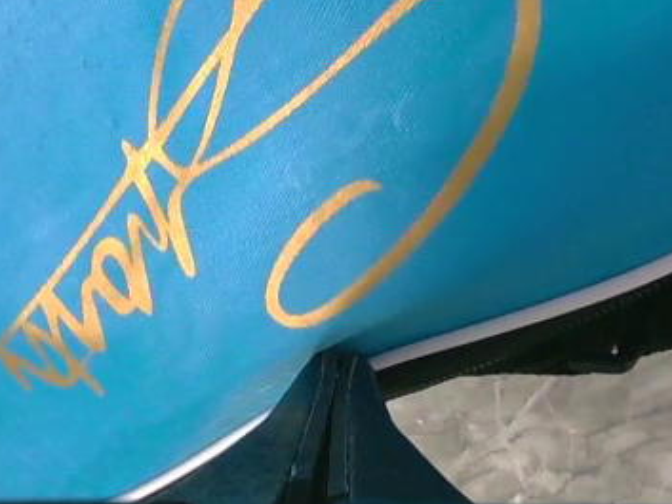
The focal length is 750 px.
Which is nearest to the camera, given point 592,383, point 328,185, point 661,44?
point 661,44

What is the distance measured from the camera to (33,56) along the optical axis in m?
0.126

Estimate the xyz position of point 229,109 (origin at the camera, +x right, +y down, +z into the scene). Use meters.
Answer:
(-0.017, -0.023, 0.120)

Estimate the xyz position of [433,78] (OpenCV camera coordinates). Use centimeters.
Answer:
(1.4, -2.5, 10.9)

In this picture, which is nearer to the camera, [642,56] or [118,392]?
[642,56]

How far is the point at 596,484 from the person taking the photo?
0.565ft

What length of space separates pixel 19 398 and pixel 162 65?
3.75 inches

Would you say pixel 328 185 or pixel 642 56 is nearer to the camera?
pixel 642 56

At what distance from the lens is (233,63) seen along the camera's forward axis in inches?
4.59

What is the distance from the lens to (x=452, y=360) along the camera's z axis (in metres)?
0.135

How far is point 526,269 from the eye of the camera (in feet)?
0.397

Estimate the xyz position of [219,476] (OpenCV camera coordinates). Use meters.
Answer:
(-0.013, 0.026, 0.086)

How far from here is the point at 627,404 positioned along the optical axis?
0.527 ft

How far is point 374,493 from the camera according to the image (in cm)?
7.9

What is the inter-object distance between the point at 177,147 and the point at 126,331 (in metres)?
0.045

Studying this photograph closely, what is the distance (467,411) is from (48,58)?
0.115 meters

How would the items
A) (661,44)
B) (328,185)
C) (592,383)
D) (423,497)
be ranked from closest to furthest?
1. (423,497)
2. (661,44)
3. (328,185)
4. (592,383)

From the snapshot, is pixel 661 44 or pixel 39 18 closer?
pixel 661 44

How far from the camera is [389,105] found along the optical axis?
0.113m

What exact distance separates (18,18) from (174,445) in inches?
3.68

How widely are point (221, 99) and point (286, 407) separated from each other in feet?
0.161

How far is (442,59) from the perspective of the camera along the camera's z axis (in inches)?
4.23

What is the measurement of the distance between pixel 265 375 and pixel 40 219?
5.2cm
